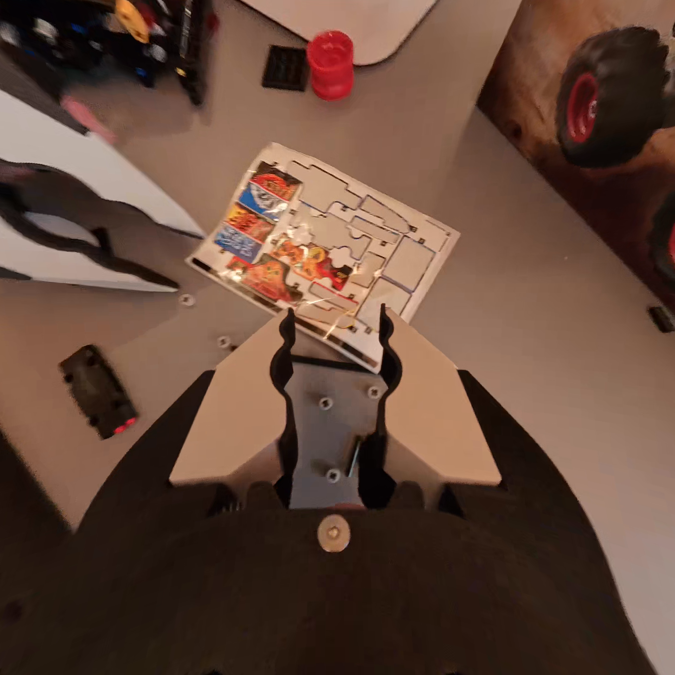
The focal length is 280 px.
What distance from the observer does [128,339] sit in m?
0.186

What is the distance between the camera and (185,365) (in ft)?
0.597

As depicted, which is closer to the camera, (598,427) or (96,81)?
(598,427)

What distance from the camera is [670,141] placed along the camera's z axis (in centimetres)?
12.6

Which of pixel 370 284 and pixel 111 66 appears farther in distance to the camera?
pixel 111 66

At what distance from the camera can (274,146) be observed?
19.8 cm

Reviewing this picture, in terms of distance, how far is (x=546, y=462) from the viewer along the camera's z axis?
65 millimetres

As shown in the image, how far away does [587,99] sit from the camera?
0.467ft

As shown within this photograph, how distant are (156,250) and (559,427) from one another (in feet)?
0.913

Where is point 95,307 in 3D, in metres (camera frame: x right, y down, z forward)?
(-0.163, -0.020, 0.190)

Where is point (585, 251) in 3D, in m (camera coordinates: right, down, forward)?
(0.156, -0.054, 0.178)

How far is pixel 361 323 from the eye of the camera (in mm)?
174

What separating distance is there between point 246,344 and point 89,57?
253mm

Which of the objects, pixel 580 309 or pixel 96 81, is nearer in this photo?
pixel 580 309

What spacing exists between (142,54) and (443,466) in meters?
0.300

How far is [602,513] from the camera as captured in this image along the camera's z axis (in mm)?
159

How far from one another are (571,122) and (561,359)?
13.2 centimetres

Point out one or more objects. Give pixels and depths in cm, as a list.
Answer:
- sticker sheet (328,248): 18.7 cm
- partly built dark model (109,36): 18.8 cm
